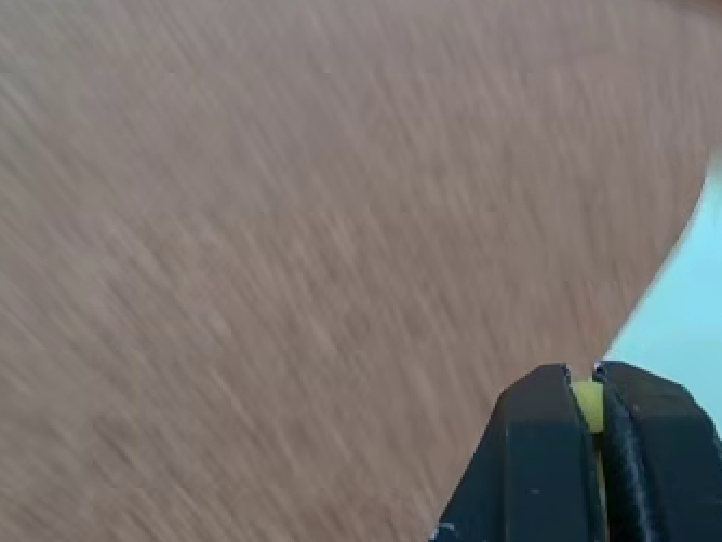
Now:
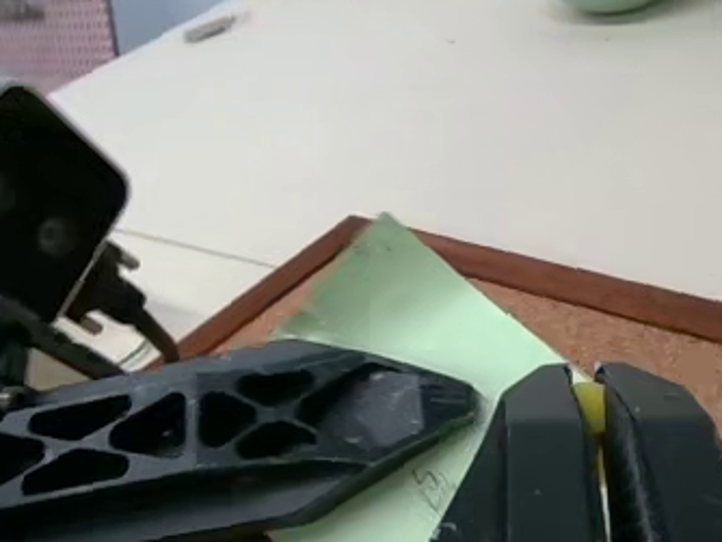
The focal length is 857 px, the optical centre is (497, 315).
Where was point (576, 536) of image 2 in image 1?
on the gripper
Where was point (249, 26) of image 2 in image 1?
out of view
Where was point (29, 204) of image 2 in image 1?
out of view
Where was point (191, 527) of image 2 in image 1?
moved
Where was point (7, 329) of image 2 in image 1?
out of view
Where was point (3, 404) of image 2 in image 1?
out of view
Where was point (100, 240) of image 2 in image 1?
out of view
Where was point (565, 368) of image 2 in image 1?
on the gripper
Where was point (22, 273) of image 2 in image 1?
out of view
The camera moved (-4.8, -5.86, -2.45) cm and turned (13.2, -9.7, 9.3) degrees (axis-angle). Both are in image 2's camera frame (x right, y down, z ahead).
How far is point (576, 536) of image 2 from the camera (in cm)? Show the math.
Same point in image 1: it moves with the camera, so can't triangulate
Estimated depth ≈ 6.6 cm
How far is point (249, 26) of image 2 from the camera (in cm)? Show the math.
Same point in image 1: out of view, so can't triangulate
Estimated depth ≈ 78.5 cm
